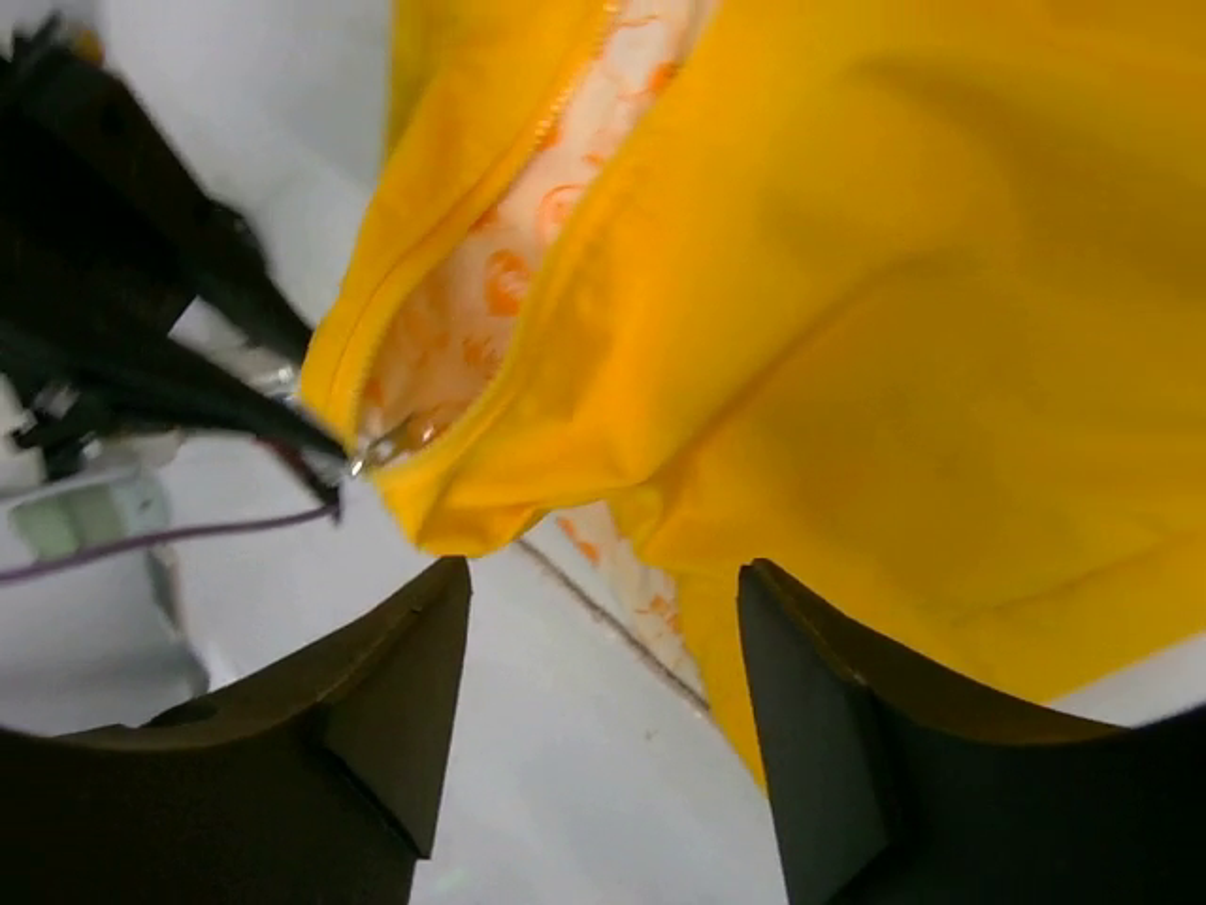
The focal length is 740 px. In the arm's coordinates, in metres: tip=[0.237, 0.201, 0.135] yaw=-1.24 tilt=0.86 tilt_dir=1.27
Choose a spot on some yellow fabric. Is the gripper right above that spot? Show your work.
Yellow fabric: at (863, 325)
Going straight down, the gripper lands at: (881, 414)
Offset right in the image ≈ -0.007 m
Offset up in the image ≈ 0.029 m
Image right, in the arm's axes = (cos(yaw), sin(yaw)) = (cos(-1.24), sin(-1.24)) = (0.325, -0.946)
Image up, in the arm's axes = (-sin(yaw), cos(yaw)) = (0.946, 0.325)
Move = offset right · image right + offset up · image up = -0.007 · (0.325, -0.946) + 0.029 · (0.946, 0.325) = (0.025, 0.016) m
New position = tip + move = (0.237, 0.201) + (0.025, 0.016) = (0.262, 0.217) m
Distance to move = √(0.025² + 0.016²) = 0.030 m
Lined up (within 0.02 m)? 0.030 ≥ 0.02, so no
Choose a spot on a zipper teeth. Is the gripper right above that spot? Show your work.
Zipper teeth: at (387, 447)
Going straight down, the gripper lands at: (881, 414)
Offset right in the image ≈ -0.138 m
Offset up in the image ≈ -0.020 m
Image right, in the arm's axes = (cos(yaw), sin(yaw)) = (cos(-1.24), sin(-1.24)) = (0.325, -0.946)
Image up, in the arm's axes = (-sin(yaw), cos(yaw)) = (0.946, 0.325)
Move = offset right · image right + offset up · image up = -0.138 · (0.325, -0.946) + (-0.020) · (0.946, 0.325) = (-0.064, 0.124) m
New position = tip + move = (0.237, 0.201) + (-0.064, 0.124) = (0.173, 0.325) m
Distance to move = √((-0.064)² + 0.124²) = 0.140 m
Lined up (within 0.02 m)? 0.140 ≥ 0.02, so no
